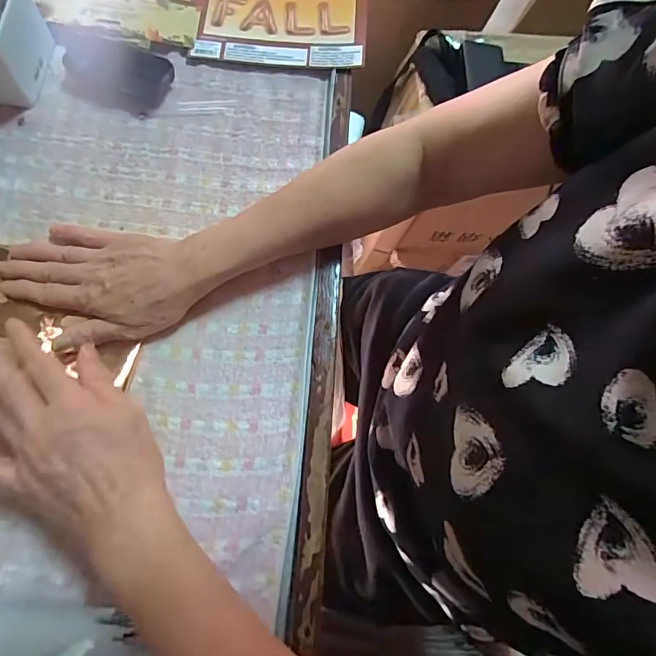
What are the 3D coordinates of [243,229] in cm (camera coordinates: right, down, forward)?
(-6.9, -8.0, 34.6)

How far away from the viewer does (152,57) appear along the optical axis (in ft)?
1.400

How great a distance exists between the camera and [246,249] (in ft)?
1.151

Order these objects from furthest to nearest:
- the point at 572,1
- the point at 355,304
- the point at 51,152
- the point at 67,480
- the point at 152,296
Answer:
the point at 572,1
the point at 355,304
the point at 51,152
the point at 152,296
the point at 67,480

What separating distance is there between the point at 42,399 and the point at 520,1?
2.085 m

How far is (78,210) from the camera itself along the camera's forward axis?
40.0 cm

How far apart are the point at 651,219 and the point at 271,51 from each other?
1.337ft

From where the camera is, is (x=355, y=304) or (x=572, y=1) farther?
(x=572, y=1)

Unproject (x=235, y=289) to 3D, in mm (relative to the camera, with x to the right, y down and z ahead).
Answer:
(-86, -37, 398)

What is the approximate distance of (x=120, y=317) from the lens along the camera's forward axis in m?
0.351

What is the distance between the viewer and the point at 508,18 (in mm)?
1683

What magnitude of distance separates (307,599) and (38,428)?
0.223 m

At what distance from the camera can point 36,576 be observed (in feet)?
1.065

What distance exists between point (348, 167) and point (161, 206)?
192mm

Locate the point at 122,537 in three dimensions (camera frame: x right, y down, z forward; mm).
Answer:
(-126, 126, 273)

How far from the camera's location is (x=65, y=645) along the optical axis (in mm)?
315

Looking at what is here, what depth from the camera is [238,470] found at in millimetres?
364

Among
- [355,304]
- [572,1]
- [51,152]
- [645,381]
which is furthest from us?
[572,1]

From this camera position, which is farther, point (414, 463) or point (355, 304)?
point (355, 304)

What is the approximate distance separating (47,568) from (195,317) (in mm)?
215

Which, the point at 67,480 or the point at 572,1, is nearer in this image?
the point at 67,480

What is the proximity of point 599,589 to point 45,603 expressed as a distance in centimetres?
34.5

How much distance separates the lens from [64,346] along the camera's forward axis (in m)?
0.351
